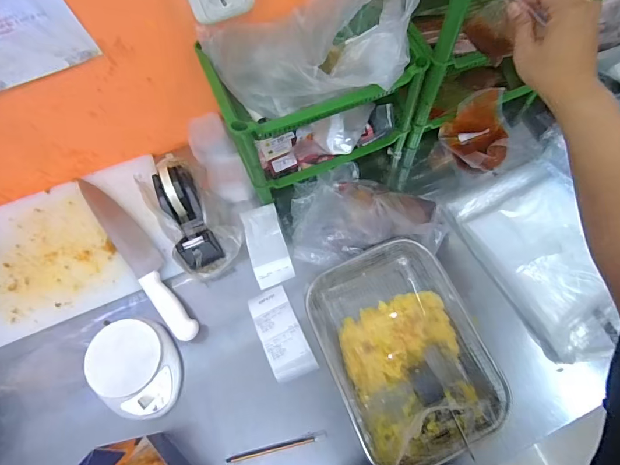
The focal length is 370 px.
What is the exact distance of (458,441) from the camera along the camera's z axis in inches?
18.77

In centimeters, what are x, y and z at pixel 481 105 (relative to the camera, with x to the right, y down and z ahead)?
(31.2, -23.1, 65.8)

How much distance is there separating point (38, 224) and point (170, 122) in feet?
0.96

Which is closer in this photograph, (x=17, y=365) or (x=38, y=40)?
(x=38, y=40)

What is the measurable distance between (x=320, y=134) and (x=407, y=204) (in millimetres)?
195

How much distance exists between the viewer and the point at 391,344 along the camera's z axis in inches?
21.32

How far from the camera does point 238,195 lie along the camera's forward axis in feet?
2.30

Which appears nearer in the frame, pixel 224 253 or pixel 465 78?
pixel 224 253

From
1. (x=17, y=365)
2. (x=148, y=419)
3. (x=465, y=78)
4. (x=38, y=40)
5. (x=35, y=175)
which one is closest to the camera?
(x=38, y=40)

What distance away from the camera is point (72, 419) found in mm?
575

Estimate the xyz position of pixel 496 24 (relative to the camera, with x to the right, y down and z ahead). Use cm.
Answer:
(22.6, -25.1, 43.5)

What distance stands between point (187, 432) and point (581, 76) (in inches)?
26.46

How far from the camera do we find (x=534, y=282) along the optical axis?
0.57 m

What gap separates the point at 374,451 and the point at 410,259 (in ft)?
0.89

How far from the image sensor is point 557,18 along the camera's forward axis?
364 millimetres

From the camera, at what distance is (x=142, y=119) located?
65.6cm

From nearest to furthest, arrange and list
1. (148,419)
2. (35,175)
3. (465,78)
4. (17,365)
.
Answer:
(148,419) < (17,365) < (35,175) < (465,78)

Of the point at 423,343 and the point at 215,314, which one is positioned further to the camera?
the point at 215,314

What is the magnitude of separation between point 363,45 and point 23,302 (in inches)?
25.84

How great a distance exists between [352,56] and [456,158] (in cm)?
33.2

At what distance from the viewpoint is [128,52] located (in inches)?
21.05

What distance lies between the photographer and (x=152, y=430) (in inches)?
21.85

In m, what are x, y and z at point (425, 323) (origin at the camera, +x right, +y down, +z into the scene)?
(0.172, 0.135, 0.547)
